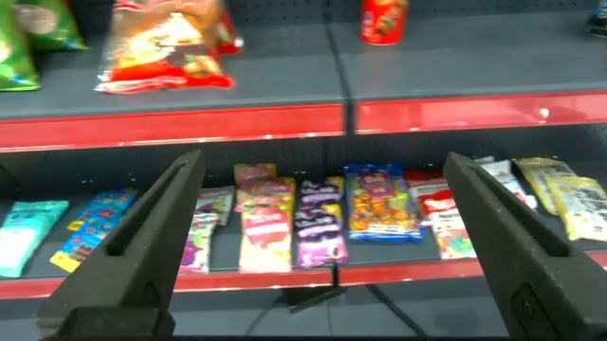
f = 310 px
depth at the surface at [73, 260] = 0.686 m
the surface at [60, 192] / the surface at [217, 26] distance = 0.718 m
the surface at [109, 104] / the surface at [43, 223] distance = 0.575 m
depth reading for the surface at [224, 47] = 0.509 m
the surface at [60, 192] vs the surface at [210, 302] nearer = the surface at [60, 192]
